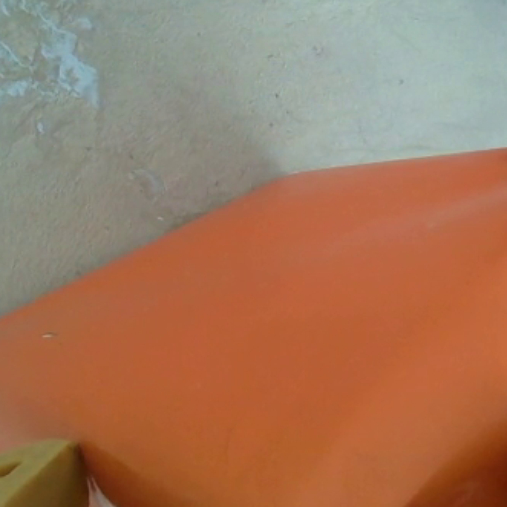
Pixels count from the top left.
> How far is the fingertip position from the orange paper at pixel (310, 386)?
The fingertips are 14 millimetres from the orange paper at pixel (310, 386).
